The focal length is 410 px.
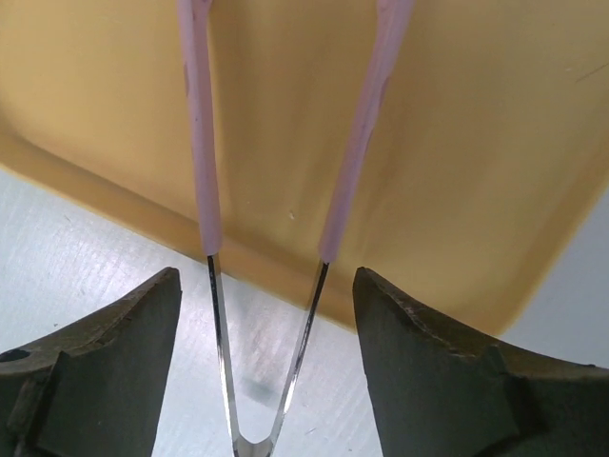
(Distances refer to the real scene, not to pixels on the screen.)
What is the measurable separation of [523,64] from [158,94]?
12.9 centimetres

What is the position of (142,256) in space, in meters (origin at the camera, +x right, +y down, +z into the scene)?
(-0.065, 0.011, 0.158)

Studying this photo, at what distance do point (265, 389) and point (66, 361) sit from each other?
0.12 meters

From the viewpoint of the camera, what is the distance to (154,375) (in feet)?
0.36

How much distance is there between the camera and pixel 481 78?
148 mm

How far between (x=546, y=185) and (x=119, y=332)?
15.2 cm

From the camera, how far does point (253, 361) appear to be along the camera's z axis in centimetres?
17.1

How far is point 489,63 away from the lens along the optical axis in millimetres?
147

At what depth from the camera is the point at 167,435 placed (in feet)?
0.58

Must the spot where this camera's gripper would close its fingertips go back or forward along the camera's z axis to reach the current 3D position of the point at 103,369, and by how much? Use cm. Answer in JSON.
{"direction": "back", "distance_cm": 7.3}

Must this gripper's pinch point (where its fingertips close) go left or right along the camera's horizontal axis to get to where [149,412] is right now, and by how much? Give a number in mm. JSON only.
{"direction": "left", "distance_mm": 28}

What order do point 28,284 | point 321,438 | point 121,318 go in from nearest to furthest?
1. point 121,318
2. point 28,284
3. point 321,438

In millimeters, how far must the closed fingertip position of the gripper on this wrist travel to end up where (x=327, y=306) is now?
29

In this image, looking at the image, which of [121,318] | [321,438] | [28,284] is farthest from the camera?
[321,438]

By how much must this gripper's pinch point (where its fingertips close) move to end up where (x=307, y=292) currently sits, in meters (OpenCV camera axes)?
(0.015, 0.008, 0.013)

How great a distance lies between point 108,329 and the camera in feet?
0.28

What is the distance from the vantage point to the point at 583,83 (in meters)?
0.15

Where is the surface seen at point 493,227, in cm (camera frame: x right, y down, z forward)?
(7.1, -0.1, 16.0)

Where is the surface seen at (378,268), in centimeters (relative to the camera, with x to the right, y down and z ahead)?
(2.8, 1.5, 16.2)

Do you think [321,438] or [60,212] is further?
[321,438]

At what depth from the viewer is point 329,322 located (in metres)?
0.16

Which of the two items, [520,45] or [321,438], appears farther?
[321,438]

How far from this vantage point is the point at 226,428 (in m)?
0.18

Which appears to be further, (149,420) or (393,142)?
(393,142)

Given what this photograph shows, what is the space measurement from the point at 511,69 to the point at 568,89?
0.86 inches

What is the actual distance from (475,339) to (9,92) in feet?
0.56

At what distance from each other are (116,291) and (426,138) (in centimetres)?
13.4
